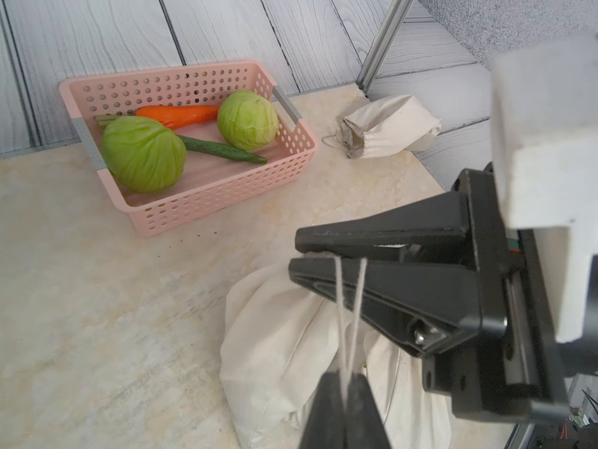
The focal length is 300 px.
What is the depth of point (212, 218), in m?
0.450
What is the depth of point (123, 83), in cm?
41.6
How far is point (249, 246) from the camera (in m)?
0.451
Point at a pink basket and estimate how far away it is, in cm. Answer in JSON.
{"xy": [196, 202], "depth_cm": 40.2}
